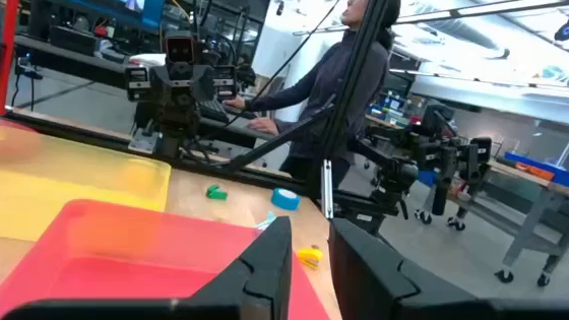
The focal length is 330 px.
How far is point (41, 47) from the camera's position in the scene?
0.89 meters

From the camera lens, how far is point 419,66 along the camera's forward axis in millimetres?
4765

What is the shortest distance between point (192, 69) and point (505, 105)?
5146 mm

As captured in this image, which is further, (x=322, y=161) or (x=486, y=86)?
(x=486, y=86)

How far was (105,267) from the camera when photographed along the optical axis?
0.35 metres

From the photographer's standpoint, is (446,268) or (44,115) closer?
(44,115)

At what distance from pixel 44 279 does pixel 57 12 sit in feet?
3.63

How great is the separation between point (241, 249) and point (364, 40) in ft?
1.82

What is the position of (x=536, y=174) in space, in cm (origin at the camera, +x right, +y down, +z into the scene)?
(208.7, 11.9, 273.9)

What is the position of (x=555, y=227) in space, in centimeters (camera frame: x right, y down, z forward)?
(276.0, 68.5, 336.4)

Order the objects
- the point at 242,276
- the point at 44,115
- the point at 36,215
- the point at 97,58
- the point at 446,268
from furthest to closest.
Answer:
the point at 446,268
the point at 97,58
the point at 44,115
the point at 36,215
the point at 242,276

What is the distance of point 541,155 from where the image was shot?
438.3cm

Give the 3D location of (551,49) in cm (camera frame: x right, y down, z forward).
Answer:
(340.7, -141.4, 428.8)

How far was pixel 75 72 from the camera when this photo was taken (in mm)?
937

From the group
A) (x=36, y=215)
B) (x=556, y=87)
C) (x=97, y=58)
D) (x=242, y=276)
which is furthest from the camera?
(x=556, y=87)

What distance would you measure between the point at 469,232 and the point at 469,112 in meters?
1.77

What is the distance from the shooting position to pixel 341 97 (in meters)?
0.78

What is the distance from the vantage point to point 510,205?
11.603 feet

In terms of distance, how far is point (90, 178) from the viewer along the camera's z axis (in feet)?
1.71

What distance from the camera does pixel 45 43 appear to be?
0.89 meters

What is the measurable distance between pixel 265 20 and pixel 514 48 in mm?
3284

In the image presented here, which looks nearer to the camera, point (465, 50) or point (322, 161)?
point (322, 161)

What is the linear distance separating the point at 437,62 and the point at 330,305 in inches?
196.77
